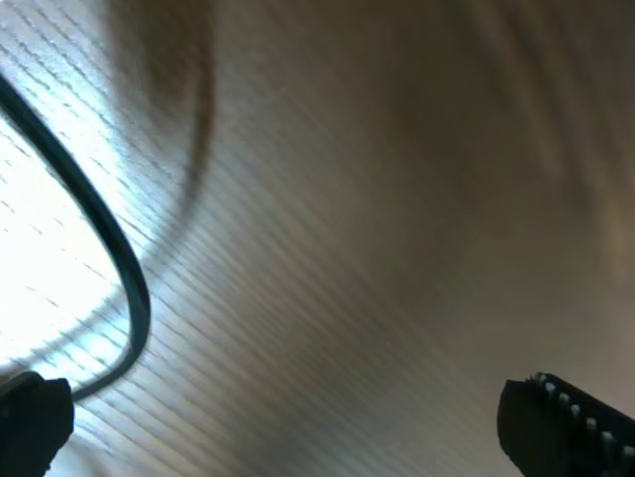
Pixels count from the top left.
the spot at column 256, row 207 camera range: 153mm
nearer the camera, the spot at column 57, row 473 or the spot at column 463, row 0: the spot at column 463, row 0
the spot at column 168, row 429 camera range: 186mm
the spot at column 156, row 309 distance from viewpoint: 161mm
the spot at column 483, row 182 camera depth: 167mm
